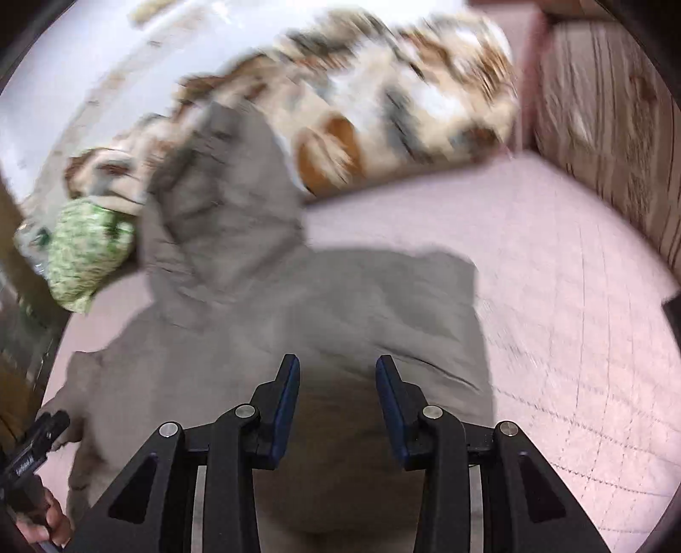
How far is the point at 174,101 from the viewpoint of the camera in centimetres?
42.9

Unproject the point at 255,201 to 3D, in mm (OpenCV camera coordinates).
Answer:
(-92, -104, 275)

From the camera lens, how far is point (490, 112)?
291 millimetres

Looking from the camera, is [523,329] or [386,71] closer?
[523,329]

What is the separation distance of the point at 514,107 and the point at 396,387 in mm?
487

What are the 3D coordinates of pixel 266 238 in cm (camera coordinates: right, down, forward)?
(-7.8, -6.1, 28.2)

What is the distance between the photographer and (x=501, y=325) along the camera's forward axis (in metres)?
0.196

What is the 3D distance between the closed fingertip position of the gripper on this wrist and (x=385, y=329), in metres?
0.058

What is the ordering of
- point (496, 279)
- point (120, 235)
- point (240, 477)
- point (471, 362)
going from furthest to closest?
point (120, 235), point (496, 279), point (471, 362), point (240, 477)

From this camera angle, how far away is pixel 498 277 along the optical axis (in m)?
0.227

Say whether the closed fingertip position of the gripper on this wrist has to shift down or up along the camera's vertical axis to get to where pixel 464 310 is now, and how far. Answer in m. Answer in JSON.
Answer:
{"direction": "up", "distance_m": 0.025}

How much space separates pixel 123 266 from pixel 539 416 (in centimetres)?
85.7

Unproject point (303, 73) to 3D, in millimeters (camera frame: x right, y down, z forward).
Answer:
(-61, -410, 357)

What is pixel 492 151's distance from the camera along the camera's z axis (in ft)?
1.062

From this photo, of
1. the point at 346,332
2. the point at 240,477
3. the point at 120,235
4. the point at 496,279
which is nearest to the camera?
the point at 240,477

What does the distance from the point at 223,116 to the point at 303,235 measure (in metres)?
0.212

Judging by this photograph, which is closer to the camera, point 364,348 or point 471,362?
point 471,362

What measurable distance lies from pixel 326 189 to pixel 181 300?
275 mm

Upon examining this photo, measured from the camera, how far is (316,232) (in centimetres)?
37.5

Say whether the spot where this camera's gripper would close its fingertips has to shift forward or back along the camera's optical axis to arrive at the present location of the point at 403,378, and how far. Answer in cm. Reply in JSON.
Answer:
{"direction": "forward", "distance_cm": 2.3}

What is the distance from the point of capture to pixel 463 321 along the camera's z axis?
6.19 inches

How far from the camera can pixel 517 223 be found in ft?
0.873

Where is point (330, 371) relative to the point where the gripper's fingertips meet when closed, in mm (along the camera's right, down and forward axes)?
(-5, 16, 42)

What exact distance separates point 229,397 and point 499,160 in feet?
1.849

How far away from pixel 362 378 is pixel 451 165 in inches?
15.01

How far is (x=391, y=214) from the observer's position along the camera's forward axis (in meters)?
0.353

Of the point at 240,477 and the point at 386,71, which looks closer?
the point at 240,477
